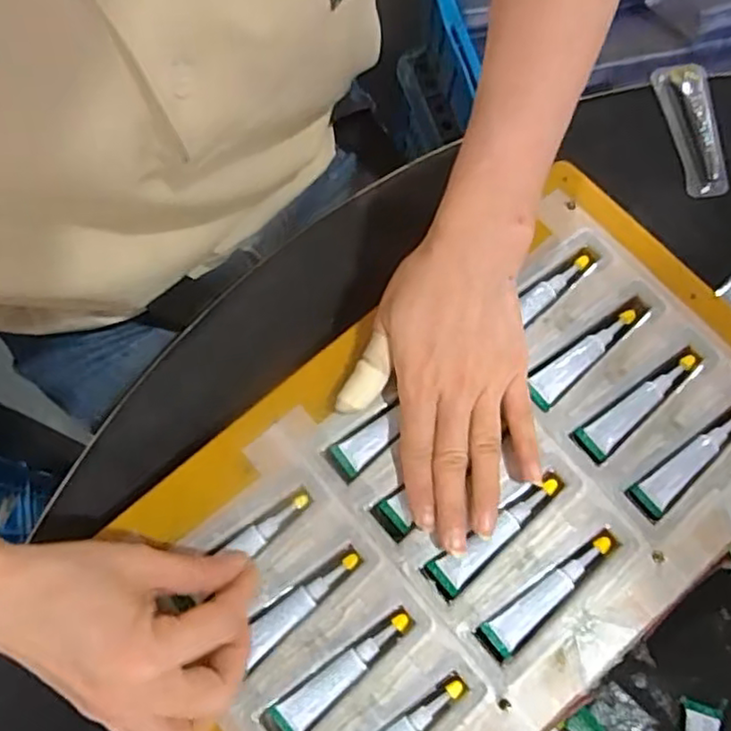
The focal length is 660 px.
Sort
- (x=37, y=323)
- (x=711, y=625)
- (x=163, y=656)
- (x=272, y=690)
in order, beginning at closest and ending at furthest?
(x=163, y=656), (x=272, y=690), (x=711, y=625), (x=37, y=323)

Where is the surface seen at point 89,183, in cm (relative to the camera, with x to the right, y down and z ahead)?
(-11.1, -7.2, 26.3)

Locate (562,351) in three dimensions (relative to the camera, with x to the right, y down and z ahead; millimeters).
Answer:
(117, -7, 394)

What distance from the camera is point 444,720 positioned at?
333mm

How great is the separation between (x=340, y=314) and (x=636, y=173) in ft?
0.807

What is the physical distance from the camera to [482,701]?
333 millimetres

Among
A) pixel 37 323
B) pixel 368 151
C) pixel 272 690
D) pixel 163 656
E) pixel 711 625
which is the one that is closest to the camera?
pixel 163 656

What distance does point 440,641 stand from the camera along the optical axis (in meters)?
0.341

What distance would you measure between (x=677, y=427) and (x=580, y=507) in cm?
7.6

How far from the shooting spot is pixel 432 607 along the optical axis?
34.6 centimetres

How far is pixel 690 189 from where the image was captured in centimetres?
47.5

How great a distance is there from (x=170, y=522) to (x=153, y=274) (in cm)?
14.3

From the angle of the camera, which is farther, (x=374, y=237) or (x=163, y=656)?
(x=374, y=237)

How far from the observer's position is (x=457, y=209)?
1.135 ft

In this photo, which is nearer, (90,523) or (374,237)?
(90,523)

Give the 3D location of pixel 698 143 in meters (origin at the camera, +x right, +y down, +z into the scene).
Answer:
(0.234, -0.156, 0.474)

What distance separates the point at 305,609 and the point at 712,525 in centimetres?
22.9

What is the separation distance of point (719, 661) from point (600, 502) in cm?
12.3

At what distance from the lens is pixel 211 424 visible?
40.5 centimetres

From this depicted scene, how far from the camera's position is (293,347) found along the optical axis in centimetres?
42.8

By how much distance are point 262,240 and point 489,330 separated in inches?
7.65

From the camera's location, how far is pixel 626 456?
37.7 cm
